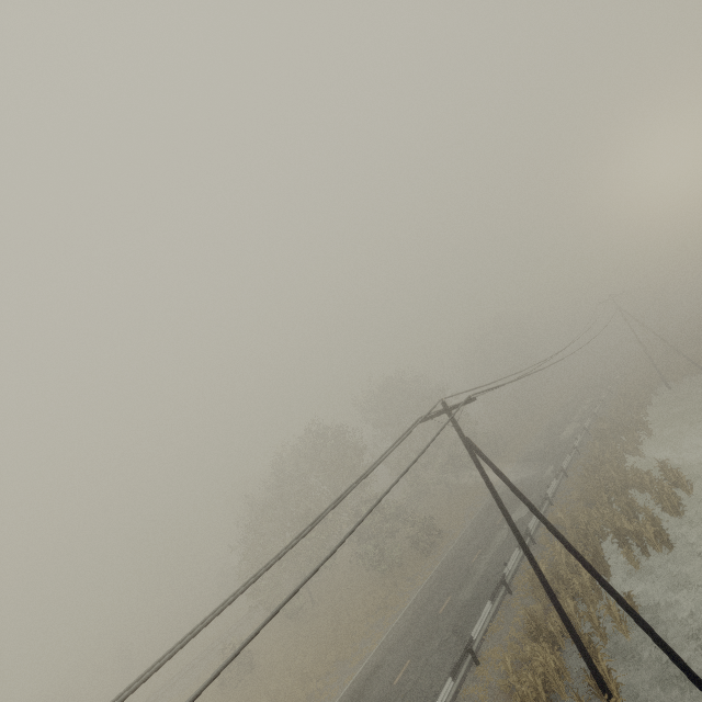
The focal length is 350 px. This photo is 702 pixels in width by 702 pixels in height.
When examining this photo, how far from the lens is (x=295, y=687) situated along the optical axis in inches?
895

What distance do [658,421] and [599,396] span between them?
56.0 feet

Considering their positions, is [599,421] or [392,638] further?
[599,421]

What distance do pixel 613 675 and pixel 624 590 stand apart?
16.0 ft

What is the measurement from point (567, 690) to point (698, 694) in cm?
435

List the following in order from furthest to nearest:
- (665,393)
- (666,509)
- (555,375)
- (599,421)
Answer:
1. (555,375)
2. (665,393)
3. (599,421)
4. (666,509)

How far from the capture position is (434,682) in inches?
685

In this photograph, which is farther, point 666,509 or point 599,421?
point 599,421

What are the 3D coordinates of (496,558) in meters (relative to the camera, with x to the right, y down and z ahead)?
(10.31, 14.74, 24.89)

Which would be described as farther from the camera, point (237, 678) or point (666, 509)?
point (237, 678)

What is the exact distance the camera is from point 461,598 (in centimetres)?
2262

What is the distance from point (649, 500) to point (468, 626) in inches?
587

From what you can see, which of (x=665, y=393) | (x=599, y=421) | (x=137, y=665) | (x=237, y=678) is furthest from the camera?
(x=137, y=665)
